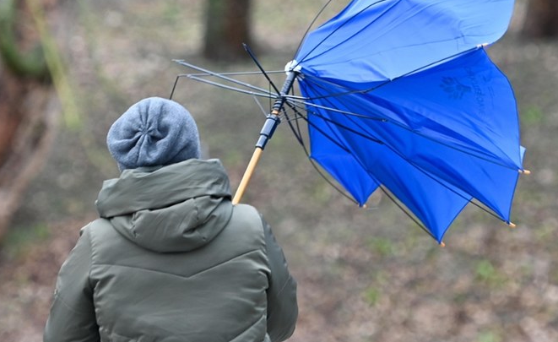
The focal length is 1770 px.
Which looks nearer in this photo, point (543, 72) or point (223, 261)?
point (223, 261)

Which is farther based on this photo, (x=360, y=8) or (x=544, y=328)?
(x=544, y=328)

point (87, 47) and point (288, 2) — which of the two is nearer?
point (87, 47)

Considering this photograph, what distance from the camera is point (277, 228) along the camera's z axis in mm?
18316

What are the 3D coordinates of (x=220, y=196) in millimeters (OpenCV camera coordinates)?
(-162, 70, 4922)

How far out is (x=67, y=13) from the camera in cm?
1924

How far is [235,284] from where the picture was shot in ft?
16.2

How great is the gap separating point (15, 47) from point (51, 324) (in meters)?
12.8

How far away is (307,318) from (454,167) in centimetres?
965

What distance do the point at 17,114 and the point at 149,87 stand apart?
4687mm

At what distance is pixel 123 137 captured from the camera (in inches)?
198

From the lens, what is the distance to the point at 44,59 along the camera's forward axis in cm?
1816

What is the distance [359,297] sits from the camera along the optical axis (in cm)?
1655

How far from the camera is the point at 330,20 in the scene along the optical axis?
22.0 feet

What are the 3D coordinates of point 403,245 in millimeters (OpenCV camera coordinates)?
(1235, 740, 17620)

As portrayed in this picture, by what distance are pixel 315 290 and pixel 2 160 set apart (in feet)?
12.4

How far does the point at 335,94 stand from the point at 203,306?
1.74 metres

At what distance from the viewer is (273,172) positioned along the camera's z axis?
19.9m

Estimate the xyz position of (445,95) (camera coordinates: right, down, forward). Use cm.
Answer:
(61, -28, 652)

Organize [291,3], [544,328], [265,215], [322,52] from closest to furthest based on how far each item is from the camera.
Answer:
[322,52]
[544,328]
[265,215]
[291,3]

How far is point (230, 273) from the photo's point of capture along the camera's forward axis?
194 inches

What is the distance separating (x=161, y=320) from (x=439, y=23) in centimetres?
207

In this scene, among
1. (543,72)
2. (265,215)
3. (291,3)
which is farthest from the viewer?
(291,3)
